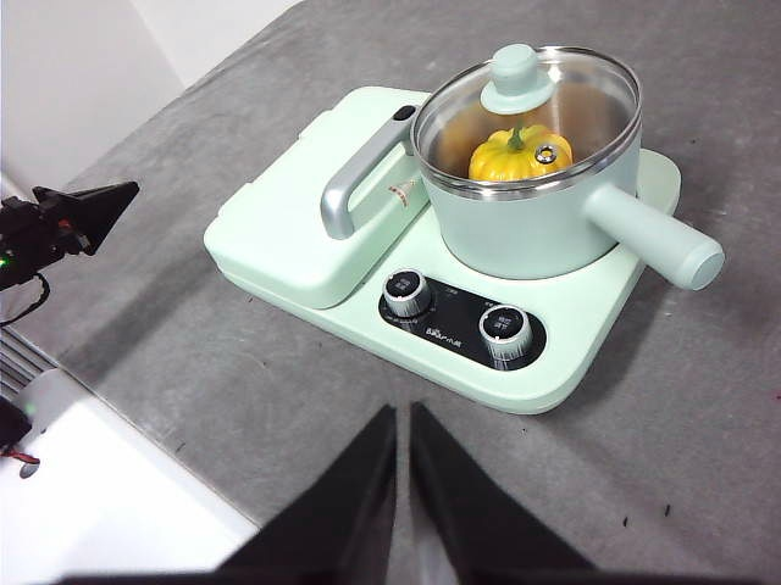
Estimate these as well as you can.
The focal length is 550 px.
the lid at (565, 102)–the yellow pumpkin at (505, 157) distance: 58 mm
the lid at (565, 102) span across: 101 mm
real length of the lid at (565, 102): 157 mm
